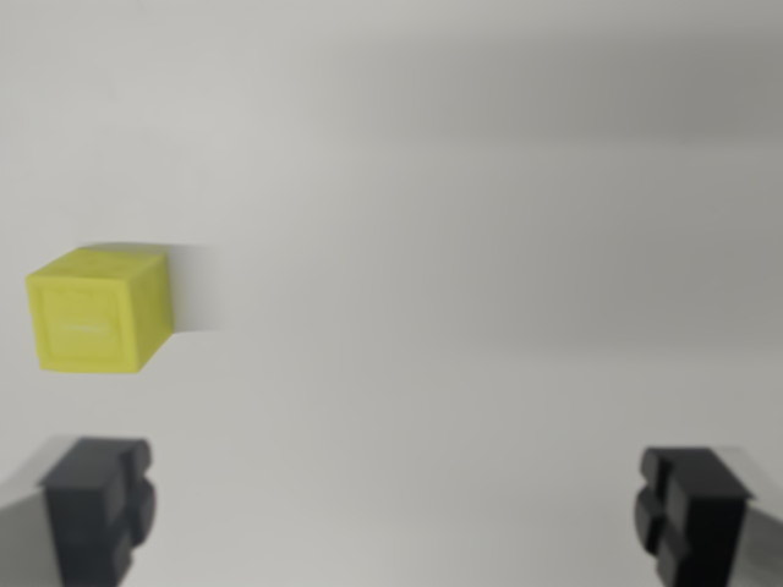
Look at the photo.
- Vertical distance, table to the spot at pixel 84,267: 31 millimetres
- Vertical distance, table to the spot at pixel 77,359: 53 millimetres
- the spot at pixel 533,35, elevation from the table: 0 millimetres
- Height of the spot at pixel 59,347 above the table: 51 millimetres
